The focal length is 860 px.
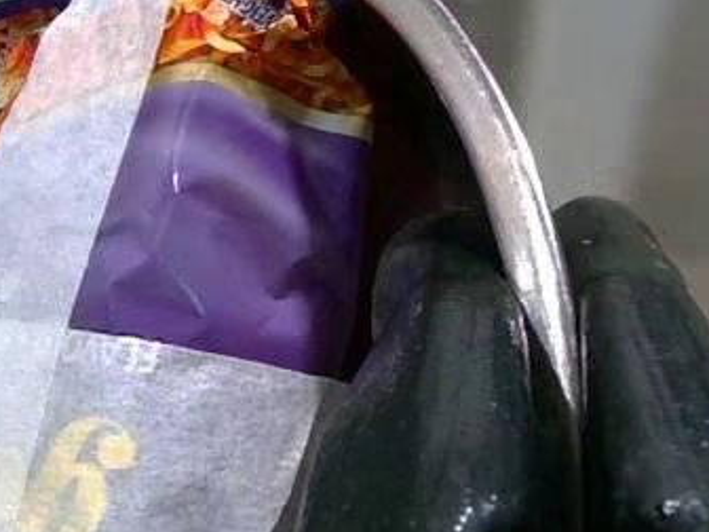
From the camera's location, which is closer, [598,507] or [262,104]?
[598,507]

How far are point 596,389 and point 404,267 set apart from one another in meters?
0.03

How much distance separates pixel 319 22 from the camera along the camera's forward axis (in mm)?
120

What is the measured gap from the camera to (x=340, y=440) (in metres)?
0.07

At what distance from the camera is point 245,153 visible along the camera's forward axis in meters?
0.12

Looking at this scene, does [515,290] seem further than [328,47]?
No

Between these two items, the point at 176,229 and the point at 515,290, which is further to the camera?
the point at 176,229

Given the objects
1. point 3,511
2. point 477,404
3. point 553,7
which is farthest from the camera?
point 553,7

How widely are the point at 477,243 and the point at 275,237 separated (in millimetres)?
37

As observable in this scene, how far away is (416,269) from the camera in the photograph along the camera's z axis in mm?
86

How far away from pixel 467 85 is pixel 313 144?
3.2 centimetres

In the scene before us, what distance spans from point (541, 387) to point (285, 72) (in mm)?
66

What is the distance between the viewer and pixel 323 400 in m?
0.11

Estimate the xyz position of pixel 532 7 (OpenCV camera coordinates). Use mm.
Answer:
(82, -119, 379)

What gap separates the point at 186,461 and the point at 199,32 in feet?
0.19

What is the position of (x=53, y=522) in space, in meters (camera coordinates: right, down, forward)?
(-0.034, 0.029, 0.107)

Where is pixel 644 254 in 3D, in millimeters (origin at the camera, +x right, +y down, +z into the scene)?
(28, -1, 79)

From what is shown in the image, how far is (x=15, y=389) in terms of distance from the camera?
0.369 feet

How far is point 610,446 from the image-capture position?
6.3cm

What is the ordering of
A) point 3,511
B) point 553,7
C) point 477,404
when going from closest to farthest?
point 477,404, point 3,511, point 553,7

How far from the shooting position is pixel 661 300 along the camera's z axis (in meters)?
0.07

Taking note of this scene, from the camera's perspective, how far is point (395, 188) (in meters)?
0.12

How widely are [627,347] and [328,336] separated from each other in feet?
0.18
